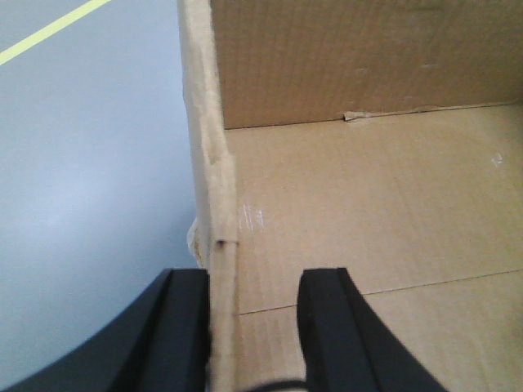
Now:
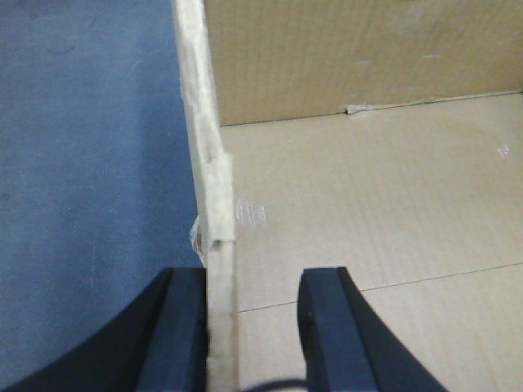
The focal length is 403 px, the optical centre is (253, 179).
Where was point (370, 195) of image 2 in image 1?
[367, 201]
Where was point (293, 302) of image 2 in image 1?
[290, 306]
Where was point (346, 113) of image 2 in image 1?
[343, 119]
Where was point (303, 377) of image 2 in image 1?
[302, 379]
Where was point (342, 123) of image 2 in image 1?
[340, 129]
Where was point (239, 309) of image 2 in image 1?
[239, 312]
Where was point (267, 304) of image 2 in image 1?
[265, 307]
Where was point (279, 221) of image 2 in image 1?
[278, 225]
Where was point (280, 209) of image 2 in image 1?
[279, 213]
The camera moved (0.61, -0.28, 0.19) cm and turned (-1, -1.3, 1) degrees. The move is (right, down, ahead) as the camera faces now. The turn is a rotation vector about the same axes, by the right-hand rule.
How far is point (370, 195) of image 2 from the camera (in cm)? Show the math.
In image 1: (367, 201)
Lens distortion: small
With the camera's turn undone = (367, 201) rotated by (1, 1.3, -1) degrees = (377, 192)
Disparity in x = 377 - 370 = 7 px, too small to triangulate
Depth ≈ 31.4 cm
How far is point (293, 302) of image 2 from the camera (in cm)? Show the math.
In image 1: (290, 306)
Lens distortion: small
With the camera's turn undone = (290, 306) rotated by (1, 1.3, -1) degrees = (301, 298)
Disparity in x = 301 - 293 = 8 px, too small to triangulate
Depth ≈ 26.9 cm
